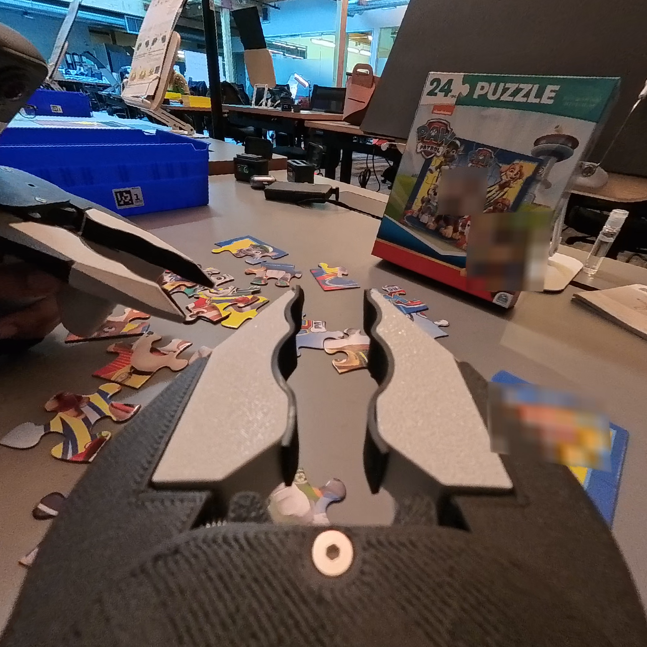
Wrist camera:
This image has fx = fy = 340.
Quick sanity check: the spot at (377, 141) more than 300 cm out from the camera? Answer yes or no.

no

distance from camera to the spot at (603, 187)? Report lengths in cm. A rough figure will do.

33 cm from the camera.

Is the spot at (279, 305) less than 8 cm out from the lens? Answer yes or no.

no

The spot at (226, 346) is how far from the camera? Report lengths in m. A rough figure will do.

The spot at (226, 346) sits about 0.10 m away.

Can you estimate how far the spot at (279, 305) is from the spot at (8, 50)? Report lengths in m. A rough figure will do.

Roughly 0.21 m in a straight line.

